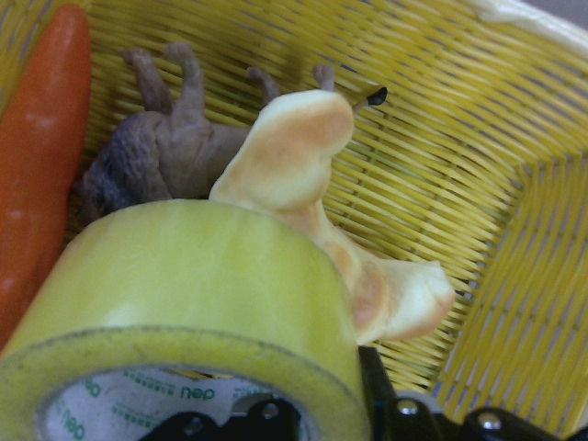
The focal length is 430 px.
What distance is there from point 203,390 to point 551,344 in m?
0.153

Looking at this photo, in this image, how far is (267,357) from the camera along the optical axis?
3.91 inches

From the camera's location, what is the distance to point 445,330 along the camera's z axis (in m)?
0.227

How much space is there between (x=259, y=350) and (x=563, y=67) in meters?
0.153

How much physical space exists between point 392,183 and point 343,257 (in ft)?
0.209

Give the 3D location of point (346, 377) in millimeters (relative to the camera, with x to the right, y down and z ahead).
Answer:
(13, 41, 111)

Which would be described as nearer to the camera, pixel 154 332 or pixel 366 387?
pixel 154 332

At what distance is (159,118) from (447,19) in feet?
0.367

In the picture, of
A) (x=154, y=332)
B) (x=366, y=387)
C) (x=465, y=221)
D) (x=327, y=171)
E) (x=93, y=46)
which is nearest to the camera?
(x=154, y=332)

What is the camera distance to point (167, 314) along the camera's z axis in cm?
9.4

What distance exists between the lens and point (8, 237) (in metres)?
0.156

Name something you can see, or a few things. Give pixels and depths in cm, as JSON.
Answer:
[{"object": "yellow tape roll", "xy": [184, 277], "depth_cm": 10.0}, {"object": "carrot", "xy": [36, 166], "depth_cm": 15.8}, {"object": "brown toy animal", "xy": [156, 156], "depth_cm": 15.5}, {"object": "pale bread-like toy", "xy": [303, 156], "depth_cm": 14.0}]

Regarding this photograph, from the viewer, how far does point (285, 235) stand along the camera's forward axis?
4.80 inches

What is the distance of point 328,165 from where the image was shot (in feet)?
0.478

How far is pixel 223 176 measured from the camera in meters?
0.144

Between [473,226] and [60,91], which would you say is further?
[473,226]

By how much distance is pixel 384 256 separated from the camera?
0.700ft

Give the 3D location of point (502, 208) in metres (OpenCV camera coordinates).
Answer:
(0.105, -0.006, 0.217)
